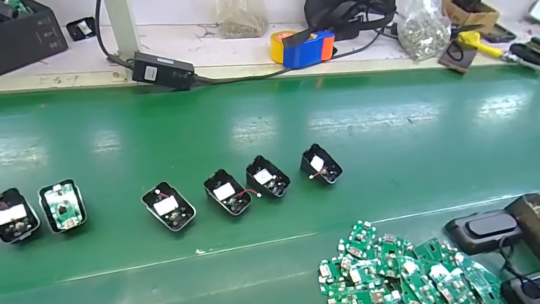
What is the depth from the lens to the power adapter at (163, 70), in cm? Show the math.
Edges: (133, 65), (194, 78)
Physical size across the line of sight ≈ 12.7 cm
Size in the image = √((194 - 133)² + (78 - 65)²) = 62 px
Focal length ≈ 290 px
Depth = focal length × physical size / size in the image = 290 × 12.7 / 62 = 59.4 cm
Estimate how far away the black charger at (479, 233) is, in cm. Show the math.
Edges: (452, 240), (517, 222)
Physical size across the line of sight ≈ 10.1 cm
Size in the image = √((517 - 452)² + (240 - 222)²) = 67 px
Depth = focal length × physical size / size in the image = 290 × 10.1 / 67 = 43.7 cm
